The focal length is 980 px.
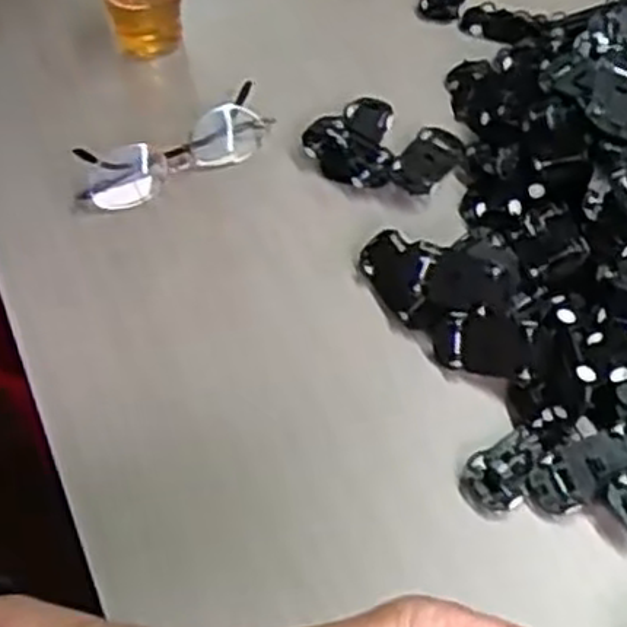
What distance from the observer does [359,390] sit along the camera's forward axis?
524 millimetres

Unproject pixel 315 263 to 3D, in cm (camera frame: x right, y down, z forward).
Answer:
(0.1, -3.0, 57.7)

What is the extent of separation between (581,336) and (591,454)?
6.2 cm

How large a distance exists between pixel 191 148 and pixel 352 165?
106mm

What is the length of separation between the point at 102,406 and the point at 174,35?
29.9 cm

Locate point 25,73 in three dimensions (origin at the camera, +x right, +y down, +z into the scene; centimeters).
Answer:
(-20.6, -17.2, 71.1)

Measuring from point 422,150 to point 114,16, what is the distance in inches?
9.56

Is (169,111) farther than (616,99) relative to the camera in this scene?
Yes

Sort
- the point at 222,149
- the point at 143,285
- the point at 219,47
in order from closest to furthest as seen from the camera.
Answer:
the point at 143,285
the point at 222,149
the point at 219,47

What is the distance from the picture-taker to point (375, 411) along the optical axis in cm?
51.5

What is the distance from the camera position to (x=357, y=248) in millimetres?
575

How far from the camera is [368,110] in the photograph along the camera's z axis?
62.8cm

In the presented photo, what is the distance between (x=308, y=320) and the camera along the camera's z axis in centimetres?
55.5

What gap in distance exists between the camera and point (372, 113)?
2.056 ft

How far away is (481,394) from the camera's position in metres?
0.510

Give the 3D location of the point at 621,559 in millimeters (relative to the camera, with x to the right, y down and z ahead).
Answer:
(144, 114, 451)

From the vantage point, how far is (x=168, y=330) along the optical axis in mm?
556

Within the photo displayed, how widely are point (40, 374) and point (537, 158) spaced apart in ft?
0.989

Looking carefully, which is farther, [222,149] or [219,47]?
[219,47]

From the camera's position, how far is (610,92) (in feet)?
1.749

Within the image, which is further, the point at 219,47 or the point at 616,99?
the point at 219,47

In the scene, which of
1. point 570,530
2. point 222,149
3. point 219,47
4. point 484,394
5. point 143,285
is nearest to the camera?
point 570,530

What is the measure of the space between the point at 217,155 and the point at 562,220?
232 millimetres
